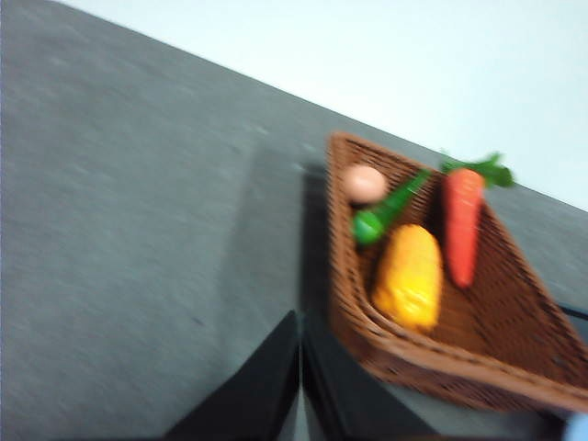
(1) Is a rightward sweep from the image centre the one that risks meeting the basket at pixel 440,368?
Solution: yes
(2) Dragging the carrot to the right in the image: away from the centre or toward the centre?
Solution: away from the centre
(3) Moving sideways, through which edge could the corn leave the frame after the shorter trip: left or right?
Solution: right
